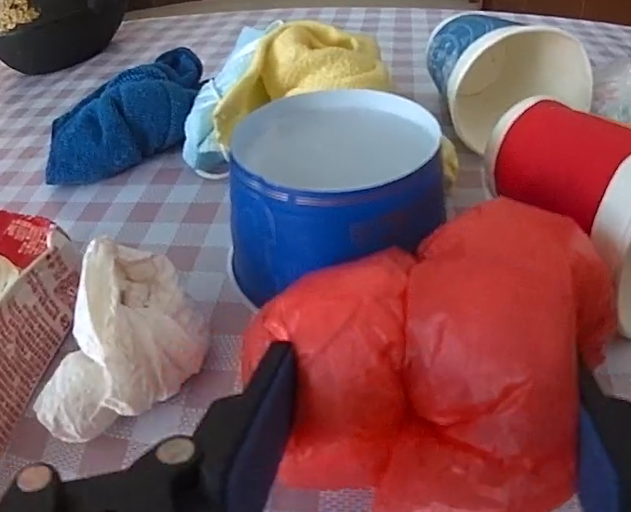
Do you have the crumpled red bag in sight? Answer: Yes.
So is point (286, 327) further from the camera than 0.2m, would you say? Answer: No.
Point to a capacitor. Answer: Not found.
Camera-to-point (511, 345) range, in meters? Answer: 0.087m.
